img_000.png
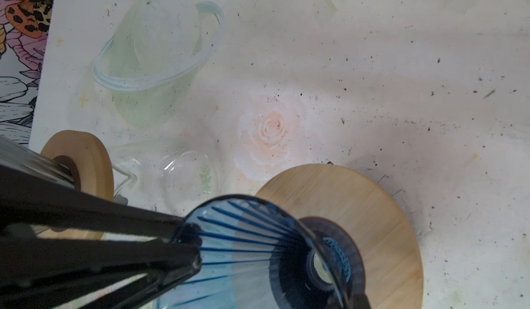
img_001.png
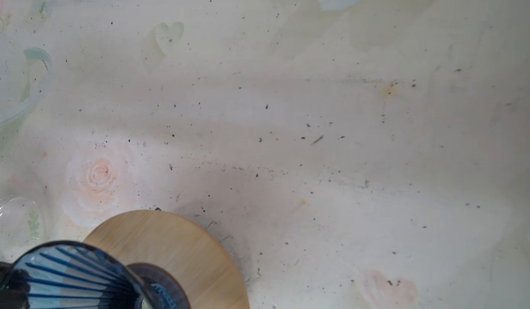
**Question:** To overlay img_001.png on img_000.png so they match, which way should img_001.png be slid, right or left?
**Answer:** right

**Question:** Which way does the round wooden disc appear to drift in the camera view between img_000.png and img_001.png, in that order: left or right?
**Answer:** left

